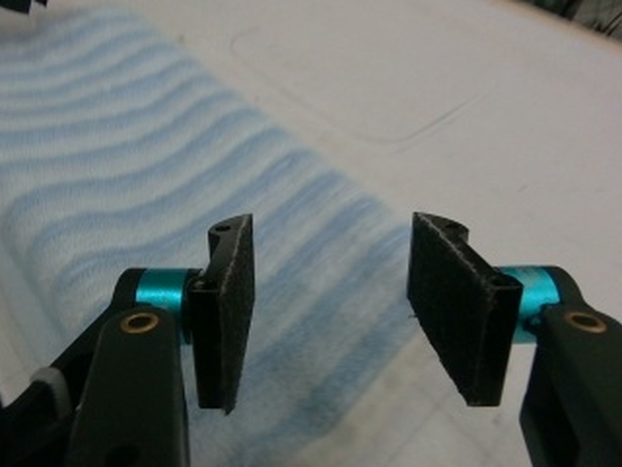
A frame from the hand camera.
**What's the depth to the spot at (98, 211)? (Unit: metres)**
around 0.172 metres

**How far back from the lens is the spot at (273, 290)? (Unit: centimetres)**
around 15.8 centimetres

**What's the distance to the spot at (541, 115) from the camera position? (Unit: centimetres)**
around 24.7 centimetres

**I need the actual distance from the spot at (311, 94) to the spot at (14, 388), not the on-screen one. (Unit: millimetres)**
around 193 millimetres

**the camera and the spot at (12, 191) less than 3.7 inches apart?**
no

